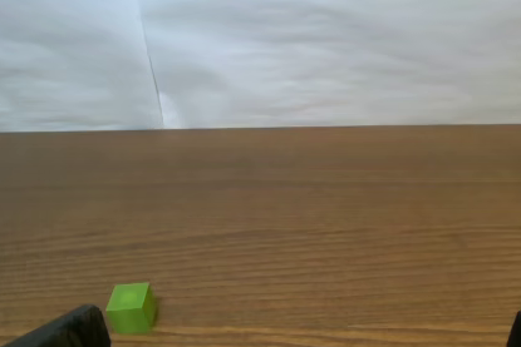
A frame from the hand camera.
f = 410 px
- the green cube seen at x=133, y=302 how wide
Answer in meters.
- 0.035 meters
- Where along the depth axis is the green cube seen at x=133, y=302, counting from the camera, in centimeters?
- 30.0 centimeters
